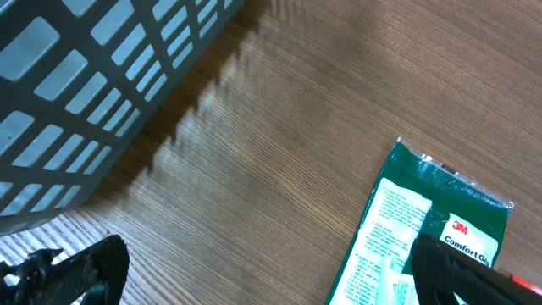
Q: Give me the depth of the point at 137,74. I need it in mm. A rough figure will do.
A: 192 mm.
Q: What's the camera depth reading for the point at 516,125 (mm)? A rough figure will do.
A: 301 mm.
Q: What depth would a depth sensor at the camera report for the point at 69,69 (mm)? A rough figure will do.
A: 136 mm.
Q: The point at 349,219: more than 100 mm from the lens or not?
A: Yes.
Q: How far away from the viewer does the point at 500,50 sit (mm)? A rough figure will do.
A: 320 mm.
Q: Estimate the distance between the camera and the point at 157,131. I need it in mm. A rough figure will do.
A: 273 mm.
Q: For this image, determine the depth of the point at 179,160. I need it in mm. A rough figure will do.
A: 269 mm.
